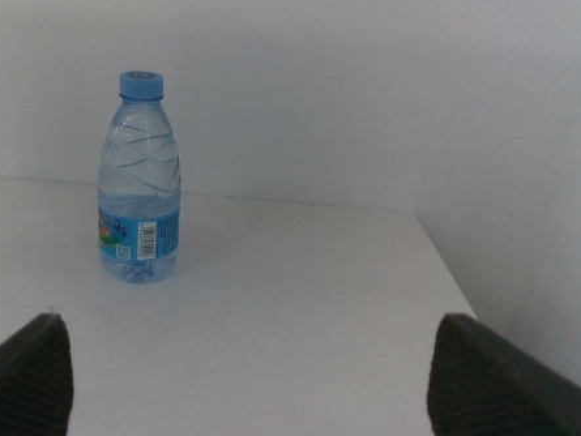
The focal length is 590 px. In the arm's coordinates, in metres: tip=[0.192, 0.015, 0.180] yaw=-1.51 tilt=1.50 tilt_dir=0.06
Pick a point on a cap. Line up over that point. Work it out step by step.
Cap: at (140, 82)
Where the gripper would land: below the picture
Gap right in the picture: about -0.063 m
Gap up in the picture: about 0.326 m
Picture right, in the arm's axes = (cos(yaw), sin(yaw)) = (cos(-1.51), sin(-1.51)) = (0.061, -0.998)
Picture up, in the arm's axes = (-sin(yaw), cos(yaw)) = (0.998, 0.061)
Move = gap right * picture right + gap up * picture up = -0.063 * (0.061, -0.998) + 0.326 * (0.998, 0.061) = (0.322, 0.083) m
Target = tip + move = (0.192, 0.015) + (0.322, 0.083) = (0.514, 0.098) m
Length of the move = sqrt(0.322^2 + 0.083^2) = 0.333 m
Lined up before moving (within 0.02 m)? 0.333 >= 0.02, so no
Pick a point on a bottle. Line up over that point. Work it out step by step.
Bottle: at (140, 161)
Where the gripper would land: below the picture
Gap right in the picture: about -0.059 m
Gap up in the picture: about 0.319 m
Picture right, in the arm's axes = (cos(yaw), sin(yaw)) = (cos(-1.51), sin(-1.51)) = (0.061, -0.998)
Picture up, in the arm's axes = (-sin(yaw), cos(yaw)) = (0.998, 0.061)
Move = gap right * picture right + gap up * picture up = -0.059 * (0.061, -0.998) + 0.319 * (0.998, 0.061) = (0.315, 0.078) m
Target = tip + move = (0.192, 0.015) + (0.315, 0.078) = (0.507, 0.093) m
Length of the move = sqrt(0.315^2 + 0.078^2) = 0.325 m
Lined up before moving (within 0.02 m)? 0.325 >= 0.02, so no
